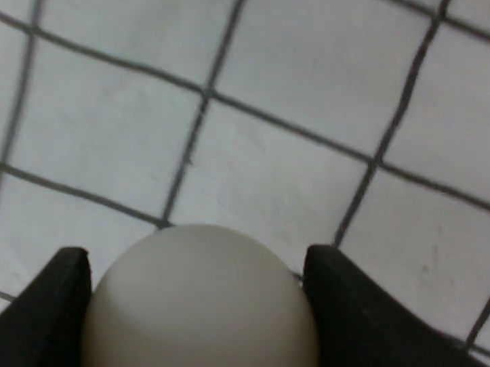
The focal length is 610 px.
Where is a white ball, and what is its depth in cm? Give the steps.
Location: (199, 303)
Opposite edges: (92, 296), (304, 296)
Size in pixels = 304 - 92 = 212 px
Real size ≈ 3.7 cm
Distance = focal length · real size / size in pixels = 610 · 3.7 / 212 = 10.6 cm
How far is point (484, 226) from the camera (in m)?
0.17
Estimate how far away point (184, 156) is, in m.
0.17
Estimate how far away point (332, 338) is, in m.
0.10
